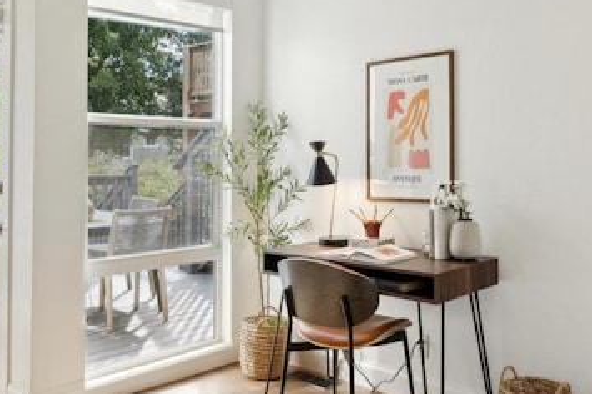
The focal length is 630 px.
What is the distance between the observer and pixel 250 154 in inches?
158

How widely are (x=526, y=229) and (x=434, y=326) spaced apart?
74 centimetres

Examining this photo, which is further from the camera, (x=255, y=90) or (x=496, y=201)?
(x=255, y=90)

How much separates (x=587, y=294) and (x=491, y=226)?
545 mm

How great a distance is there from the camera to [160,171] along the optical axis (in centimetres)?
374

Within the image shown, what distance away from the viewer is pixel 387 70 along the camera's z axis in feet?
11.1

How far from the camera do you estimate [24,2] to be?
321 cm

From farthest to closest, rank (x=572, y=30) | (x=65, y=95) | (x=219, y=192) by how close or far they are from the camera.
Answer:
1. (x=219, y=192)
2. (x=65, y=95)
3. (x=572, y=30)

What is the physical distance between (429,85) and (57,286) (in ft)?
6.93

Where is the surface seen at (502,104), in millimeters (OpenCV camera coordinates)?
(977, -437, 2909)

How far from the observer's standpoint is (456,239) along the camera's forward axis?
9.29 feet

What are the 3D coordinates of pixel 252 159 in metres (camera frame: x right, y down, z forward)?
(-0.26, -0.24, 4.01)

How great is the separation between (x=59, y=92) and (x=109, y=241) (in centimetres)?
82

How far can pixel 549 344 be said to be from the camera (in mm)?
2762

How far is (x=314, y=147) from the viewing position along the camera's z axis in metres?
3.49

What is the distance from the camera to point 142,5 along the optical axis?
3.63 m

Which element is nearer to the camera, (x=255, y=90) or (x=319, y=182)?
(x=319, y=182)

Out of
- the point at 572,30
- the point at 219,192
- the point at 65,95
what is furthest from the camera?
the point at 219,192

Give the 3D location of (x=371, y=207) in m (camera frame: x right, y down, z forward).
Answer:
(0.42, 0.06, 3.51)

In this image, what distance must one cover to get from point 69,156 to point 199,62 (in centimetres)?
103

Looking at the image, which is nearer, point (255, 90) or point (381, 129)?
point (381, 129)

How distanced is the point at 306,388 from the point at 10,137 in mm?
2029

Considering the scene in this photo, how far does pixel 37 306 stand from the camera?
3194 millimetres
